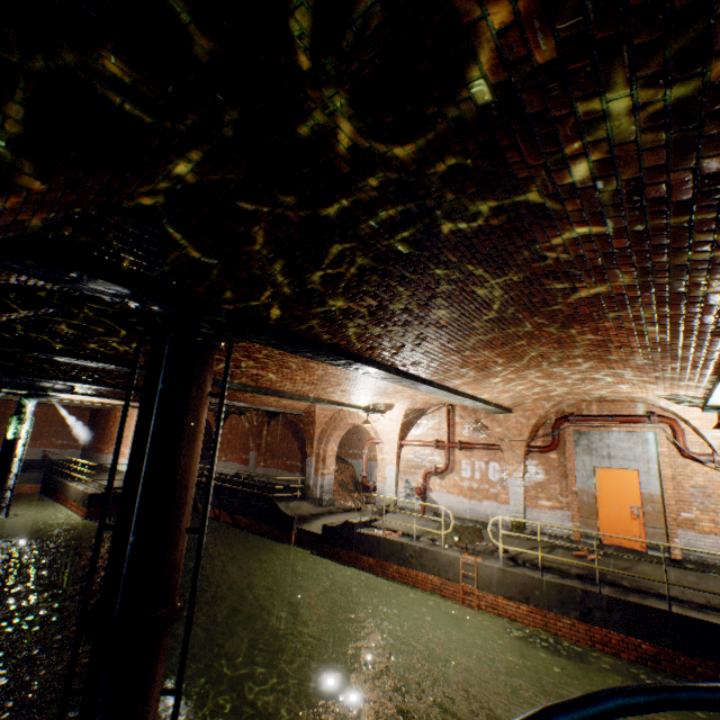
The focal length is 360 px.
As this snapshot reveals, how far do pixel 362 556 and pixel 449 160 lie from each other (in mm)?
13278

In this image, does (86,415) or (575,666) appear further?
(86,415)

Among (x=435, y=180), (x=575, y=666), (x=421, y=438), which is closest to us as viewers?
(x=435, y=180)

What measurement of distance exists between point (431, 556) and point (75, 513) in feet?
58.5

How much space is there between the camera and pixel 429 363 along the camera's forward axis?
6688mm

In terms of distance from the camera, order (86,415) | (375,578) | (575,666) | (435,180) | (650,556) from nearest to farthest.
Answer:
(435,180), (575,666), (650,556), (375,578), (86,415)

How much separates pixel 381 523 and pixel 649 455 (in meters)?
8.92

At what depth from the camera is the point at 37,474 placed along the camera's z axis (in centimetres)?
2317

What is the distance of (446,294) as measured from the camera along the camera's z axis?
4.19 metres

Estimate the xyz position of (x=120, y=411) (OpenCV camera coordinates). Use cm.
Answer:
(-1560, 334, 2348)

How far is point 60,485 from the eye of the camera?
20562mm

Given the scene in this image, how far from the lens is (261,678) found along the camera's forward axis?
40.5ft

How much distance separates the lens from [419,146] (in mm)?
2154

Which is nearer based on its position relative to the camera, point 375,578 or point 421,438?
point 375,578

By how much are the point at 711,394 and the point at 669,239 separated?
6090 mm

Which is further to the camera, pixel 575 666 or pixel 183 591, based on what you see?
pixel 183 591

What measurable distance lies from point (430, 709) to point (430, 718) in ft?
0.70

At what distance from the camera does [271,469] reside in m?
20.3

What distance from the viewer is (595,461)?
10750mm

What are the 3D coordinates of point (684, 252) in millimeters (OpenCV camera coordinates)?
(2421, -801, 2686)

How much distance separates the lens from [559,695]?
846 centimetres

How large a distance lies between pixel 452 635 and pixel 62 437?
2904cm

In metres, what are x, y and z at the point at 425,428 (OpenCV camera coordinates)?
(2.69, 2.78, 14.70)
